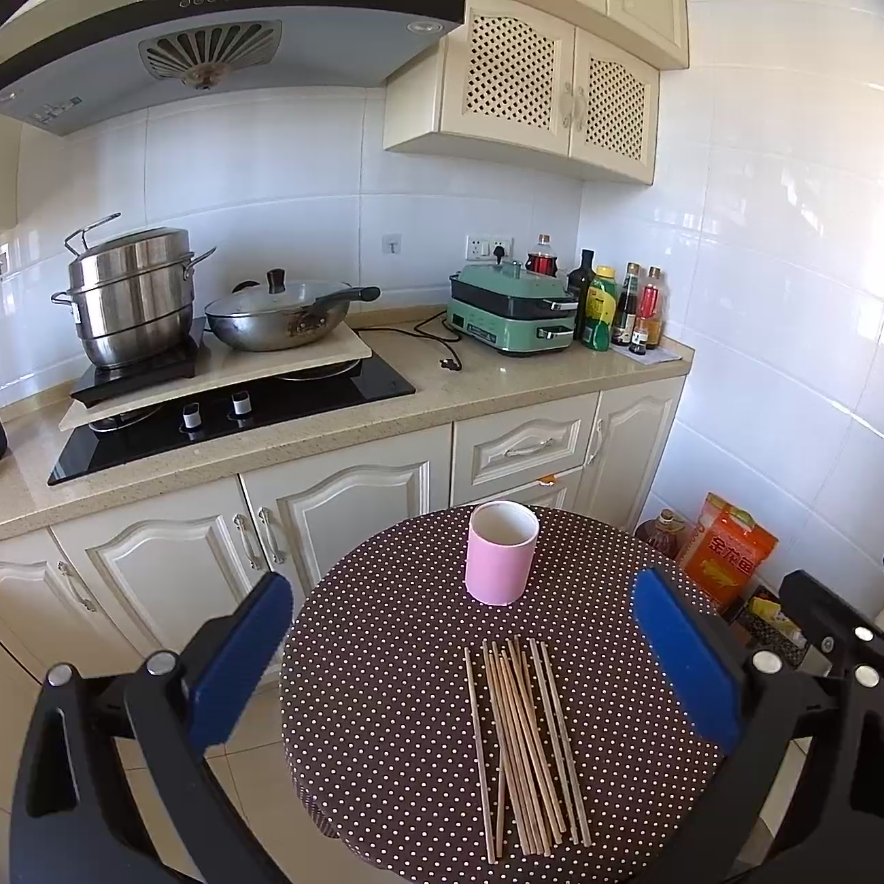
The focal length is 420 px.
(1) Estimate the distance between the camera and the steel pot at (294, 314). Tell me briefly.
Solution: Approximately 0.669 metres.
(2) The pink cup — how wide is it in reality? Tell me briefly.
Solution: 0.076 metres, roughly.
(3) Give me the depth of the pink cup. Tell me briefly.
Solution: 0.500 metres.
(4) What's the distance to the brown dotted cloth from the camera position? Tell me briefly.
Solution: 0.410 metres from the camera.
